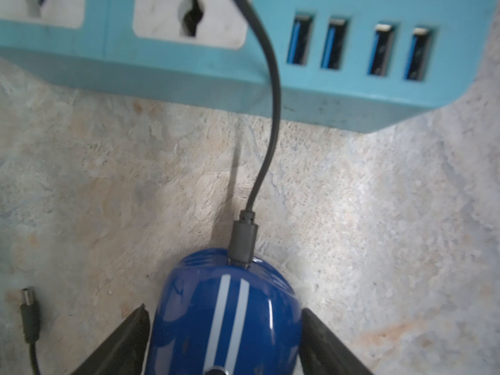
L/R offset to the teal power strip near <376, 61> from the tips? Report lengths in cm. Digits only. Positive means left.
-4.4
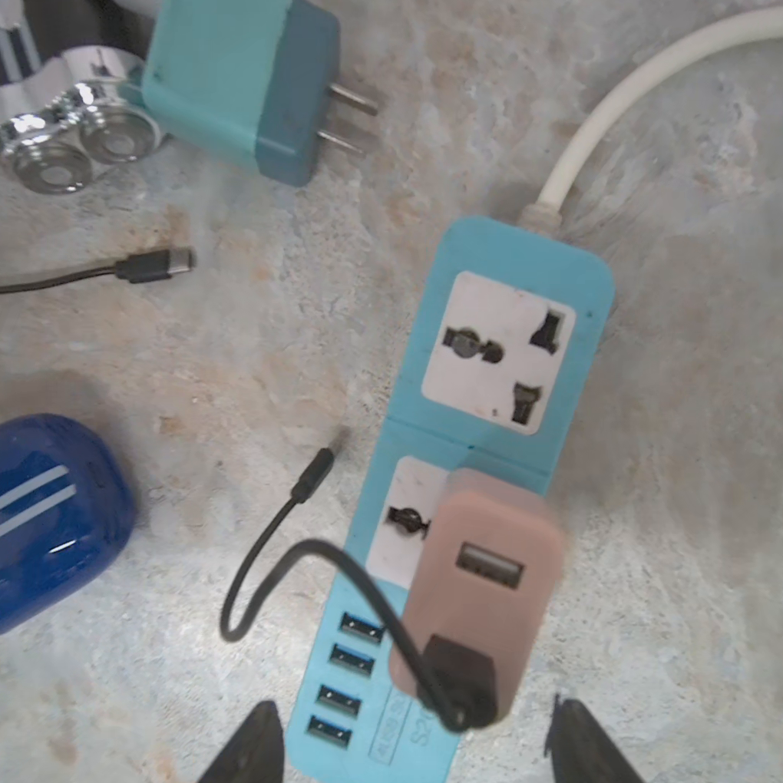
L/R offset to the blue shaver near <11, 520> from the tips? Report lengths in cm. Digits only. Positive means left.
12.6
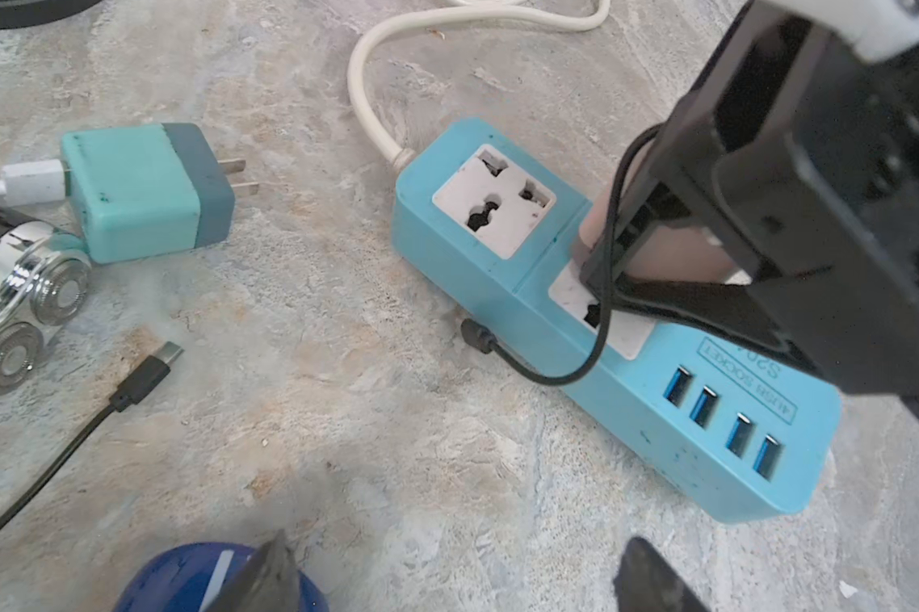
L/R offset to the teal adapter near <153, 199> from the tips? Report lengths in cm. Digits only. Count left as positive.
10.3
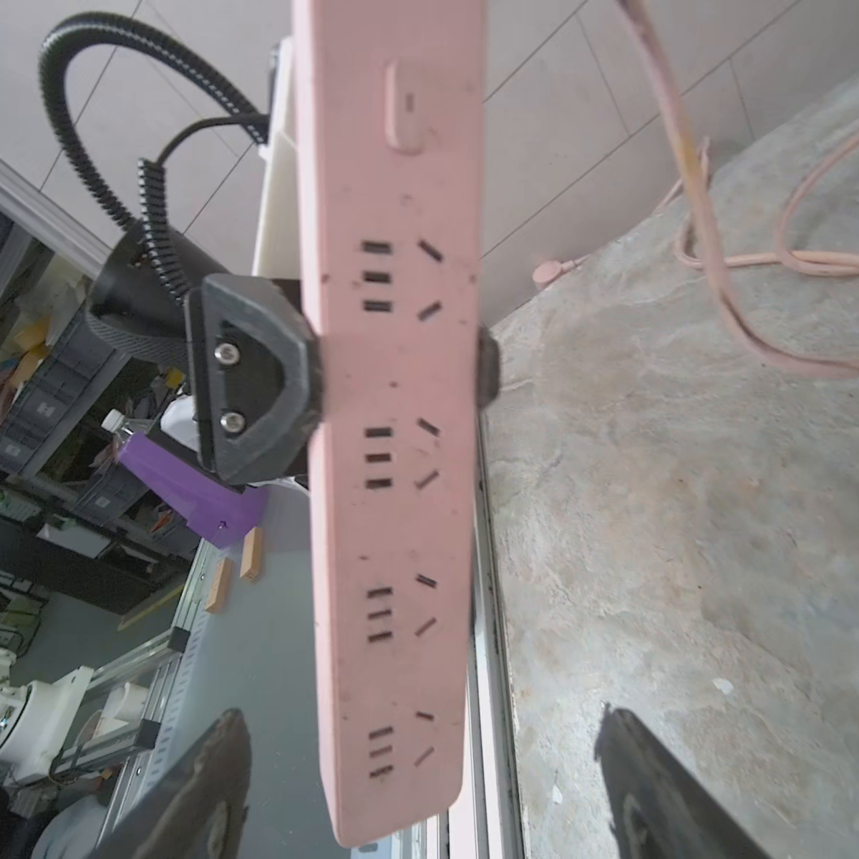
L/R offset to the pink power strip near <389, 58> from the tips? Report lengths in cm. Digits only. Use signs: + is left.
0.9
